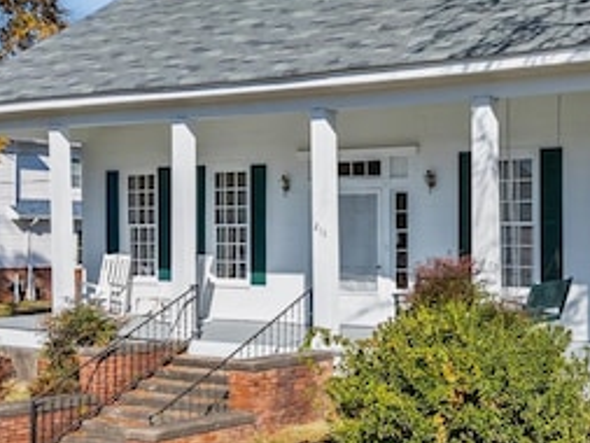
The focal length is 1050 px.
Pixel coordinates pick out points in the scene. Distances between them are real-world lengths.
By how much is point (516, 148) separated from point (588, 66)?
289cm

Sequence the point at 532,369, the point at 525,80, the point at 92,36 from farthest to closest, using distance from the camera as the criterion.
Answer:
the point at 92,36
the point at 525,80
the point at 532,369

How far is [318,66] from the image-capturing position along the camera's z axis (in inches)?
491

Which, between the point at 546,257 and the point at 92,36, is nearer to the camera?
the point at 546,257

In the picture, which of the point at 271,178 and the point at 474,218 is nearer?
the point at 474,218

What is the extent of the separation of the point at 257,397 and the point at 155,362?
7.09 ft

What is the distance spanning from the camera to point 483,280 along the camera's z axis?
11.0 meters

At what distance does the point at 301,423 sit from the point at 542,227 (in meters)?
3.91

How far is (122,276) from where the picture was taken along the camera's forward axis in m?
17.1

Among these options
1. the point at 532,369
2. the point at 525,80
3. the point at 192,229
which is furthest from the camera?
the point at 192,229

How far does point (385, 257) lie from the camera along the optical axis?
14.6 meters

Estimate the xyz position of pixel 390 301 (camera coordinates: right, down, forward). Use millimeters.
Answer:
(1322, 1112, 14538)

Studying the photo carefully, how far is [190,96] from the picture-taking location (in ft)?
44.8

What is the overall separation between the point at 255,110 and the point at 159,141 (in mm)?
4173

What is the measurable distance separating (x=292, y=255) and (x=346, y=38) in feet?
12.7

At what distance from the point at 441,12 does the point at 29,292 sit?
22.0 m

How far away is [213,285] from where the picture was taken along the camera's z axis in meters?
16.6

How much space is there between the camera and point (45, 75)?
16325 mm

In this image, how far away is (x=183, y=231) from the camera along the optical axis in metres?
13.9

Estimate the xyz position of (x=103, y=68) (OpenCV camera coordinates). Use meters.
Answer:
(-2.68, -2.17, 15.57)

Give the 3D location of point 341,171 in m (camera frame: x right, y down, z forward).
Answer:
(0.67, -0.71, 15.09)

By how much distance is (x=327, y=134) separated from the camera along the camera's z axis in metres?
12.8
